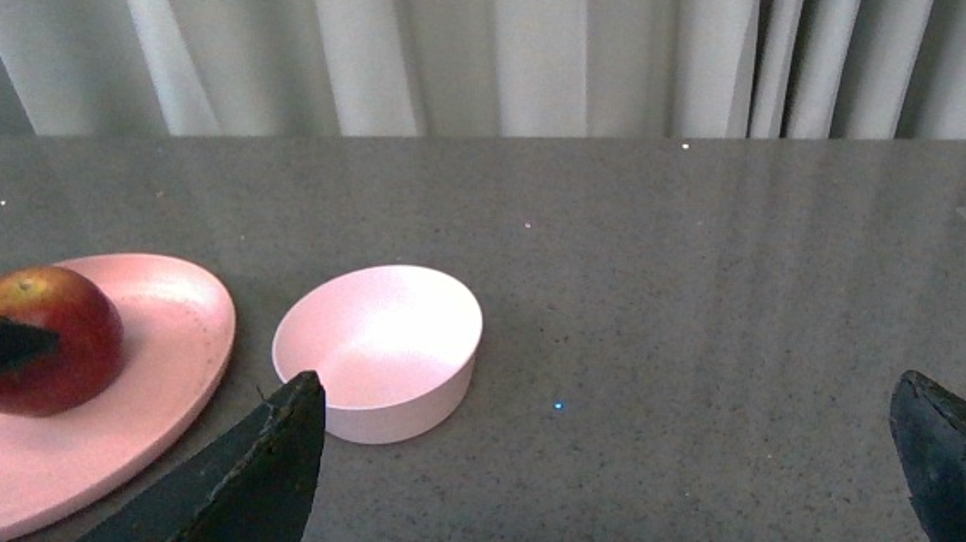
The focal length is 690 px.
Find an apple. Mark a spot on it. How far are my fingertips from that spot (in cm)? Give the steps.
Where the fingertips would meet: pixel (605, 391), depth ≈ 10.0 cm
Apple: pixel (59, 322), depth ≈ 38.4 cm
Ahead = object depth − fingertip depth = 38.4 − 10.0 = 28.4 cm
Right of the fingertips ≈ -28.6 cm
Down from the fingertips ≈ 2.6 cm
Straight-line distance = √(ahead² + right² + down²) = √(28.4² + (-28.6)² + 2.6²) = 40.4 cm
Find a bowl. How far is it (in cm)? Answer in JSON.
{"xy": [388, 336], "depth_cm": 45.5}
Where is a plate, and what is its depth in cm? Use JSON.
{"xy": [66, 460], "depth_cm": 37.1}
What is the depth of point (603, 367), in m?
0.44
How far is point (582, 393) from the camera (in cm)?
41.7
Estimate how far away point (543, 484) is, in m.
0.36
